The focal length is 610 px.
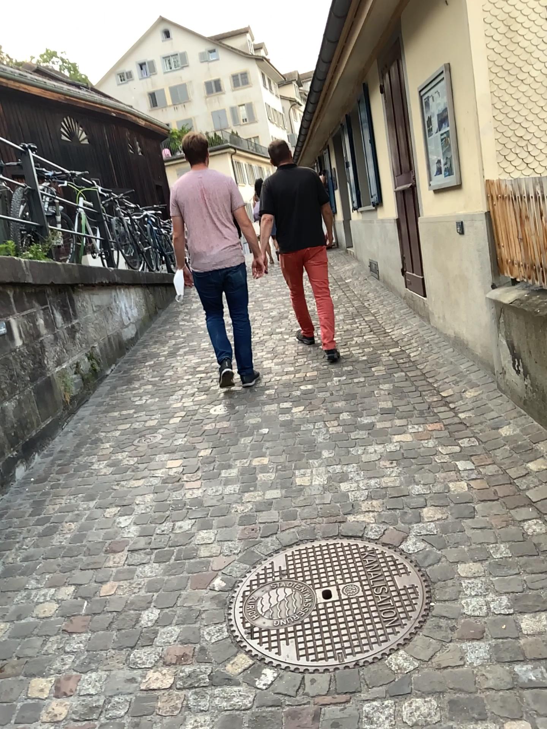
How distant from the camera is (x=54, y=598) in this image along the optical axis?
2.45 m

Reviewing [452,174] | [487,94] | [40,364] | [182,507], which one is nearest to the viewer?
[182,507]

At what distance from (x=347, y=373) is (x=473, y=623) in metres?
2.74

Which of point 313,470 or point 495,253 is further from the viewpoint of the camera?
point 495,253

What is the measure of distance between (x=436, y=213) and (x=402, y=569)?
116 inches

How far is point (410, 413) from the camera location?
145 inches

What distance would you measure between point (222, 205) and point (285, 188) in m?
0.71

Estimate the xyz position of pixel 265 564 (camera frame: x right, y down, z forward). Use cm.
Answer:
(-4, 82, 246)

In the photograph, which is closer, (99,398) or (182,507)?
(182,507)

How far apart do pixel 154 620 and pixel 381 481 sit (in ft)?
4.11

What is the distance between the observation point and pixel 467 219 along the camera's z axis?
3.81 metres

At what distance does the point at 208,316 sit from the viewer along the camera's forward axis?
15.1 feet

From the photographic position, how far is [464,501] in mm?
2652

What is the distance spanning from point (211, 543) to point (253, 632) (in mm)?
616

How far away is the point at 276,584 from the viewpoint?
2.33 metres

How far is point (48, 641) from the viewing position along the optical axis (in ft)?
7.24

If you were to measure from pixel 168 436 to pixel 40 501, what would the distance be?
0.91 m

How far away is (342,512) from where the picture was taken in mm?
2740

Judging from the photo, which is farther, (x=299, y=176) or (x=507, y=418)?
(x=299, y=176)

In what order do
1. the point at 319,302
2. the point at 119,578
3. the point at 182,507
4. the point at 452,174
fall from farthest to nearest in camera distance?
the point at 319,302 → the point at 452,174 → the point at 182,507 → the point at 119,578

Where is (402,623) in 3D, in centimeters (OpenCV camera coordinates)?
(42, 87, 202)

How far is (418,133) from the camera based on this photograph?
468 cm

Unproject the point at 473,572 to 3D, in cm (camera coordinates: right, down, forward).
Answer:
(72, 76, 220)
